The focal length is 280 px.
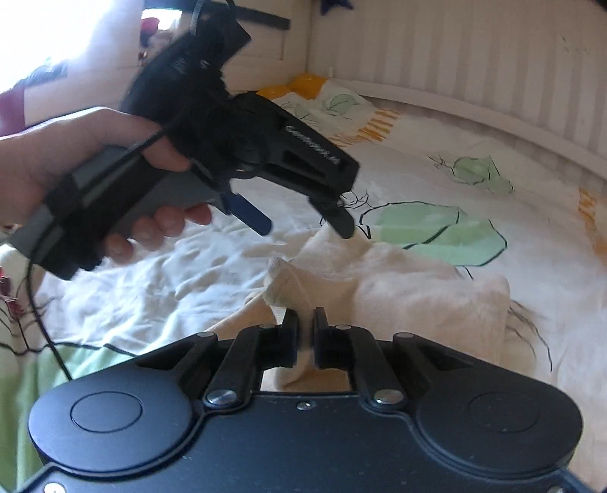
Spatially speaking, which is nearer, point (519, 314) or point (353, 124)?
point (519, 314)

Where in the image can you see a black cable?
[50, 343]

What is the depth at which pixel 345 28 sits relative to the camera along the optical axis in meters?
1.051

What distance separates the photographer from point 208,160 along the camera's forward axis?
0.464 feet

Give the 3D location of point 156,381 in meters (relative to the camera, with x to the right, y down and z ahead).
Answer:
(-0.037, 0.033, 0.057)

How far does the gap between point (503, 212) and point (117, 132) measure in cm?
67.4

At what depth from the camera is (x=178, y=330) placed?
0.673 feet

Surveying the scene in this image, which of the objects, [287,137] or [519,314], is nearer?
[287,137]

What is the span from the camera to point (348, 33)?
3.466ft

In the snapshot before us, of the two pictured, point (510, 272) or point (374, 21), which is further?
point (374, 21)

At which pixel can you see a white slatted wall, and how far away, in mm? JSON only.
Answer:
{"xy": [474, 65], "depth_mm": 824}

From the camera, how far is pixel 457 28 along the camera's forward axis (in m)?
0.782

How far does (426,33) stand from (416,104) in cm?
36.0

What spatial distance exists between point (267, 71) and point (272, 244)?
1115 millimetres

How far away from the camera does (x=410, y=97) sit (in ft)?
3.298

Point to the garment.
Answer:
(417, 300)

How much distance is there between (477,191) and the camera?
637 millimetres

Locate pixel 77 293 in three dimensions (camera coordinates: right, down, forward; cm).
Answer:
(-22.7, 4.4, 21.0)

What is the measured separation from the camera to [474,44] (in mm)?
777

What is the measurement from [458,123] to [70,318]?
1.261 m
